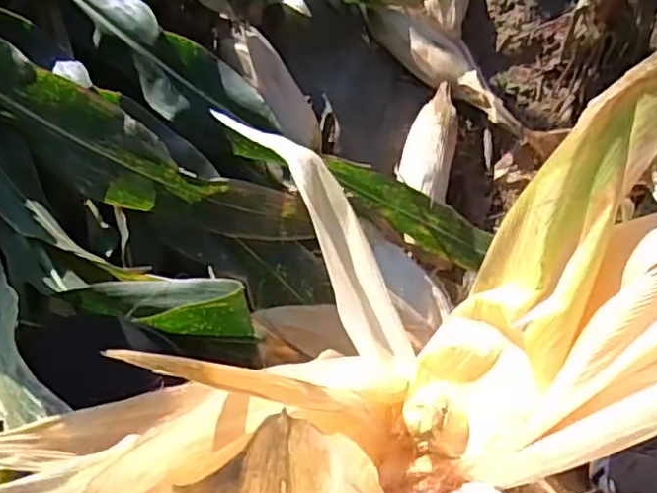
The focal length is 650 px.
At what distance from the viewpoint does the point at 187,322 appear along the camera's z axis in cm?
49.1

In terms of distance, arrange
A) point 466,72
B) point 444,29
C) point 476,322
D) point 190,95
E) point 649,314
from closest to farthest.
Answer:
point 649,314 < point 476,322 < point 190,95 < point 466,72 < point 444,29

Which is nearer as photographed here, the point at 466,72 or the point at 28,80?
the point at 28,80

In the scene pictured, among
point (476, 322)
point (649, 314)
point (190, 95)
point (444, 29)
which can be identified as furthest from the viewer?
point (444, 29)

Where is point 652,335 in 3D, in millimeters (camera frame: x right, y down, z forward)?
(135, 37, 282)

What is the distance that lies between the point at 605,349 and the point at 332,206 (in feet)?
0.547

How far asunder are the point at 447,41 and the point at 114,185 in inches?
21.79

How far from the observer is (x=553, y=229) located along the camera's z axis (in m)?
0.304

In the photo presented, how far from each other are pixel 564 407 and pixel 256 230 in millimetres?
475

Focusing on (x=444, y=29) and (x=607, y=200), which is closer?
(x=607, y=200)

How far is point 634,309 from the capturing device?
28.9cm

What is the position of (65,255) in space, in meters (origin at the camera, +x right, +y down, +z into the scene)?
(-0.245, 0.008, 0.597)

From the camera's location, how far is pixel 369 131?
0.981 m

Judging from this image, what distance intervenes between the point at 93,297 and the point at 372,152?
0.556 m

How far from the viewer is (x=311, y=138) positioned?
0.921 m

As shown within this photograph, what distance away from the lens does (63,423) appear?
1.032 feet

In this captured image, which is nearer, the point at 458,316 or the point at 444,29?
the point at 458,316

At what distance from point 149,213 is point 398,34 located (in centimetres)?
51.2

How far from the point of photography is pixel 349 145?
3.185 ft

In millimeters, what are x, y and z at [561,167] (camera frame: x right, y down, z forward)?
(104, -35, 300)

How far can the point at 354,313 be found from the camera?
361 millimetres

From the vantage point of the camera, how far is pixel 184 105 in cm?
74.7

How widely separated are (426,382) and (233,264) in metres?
0.419
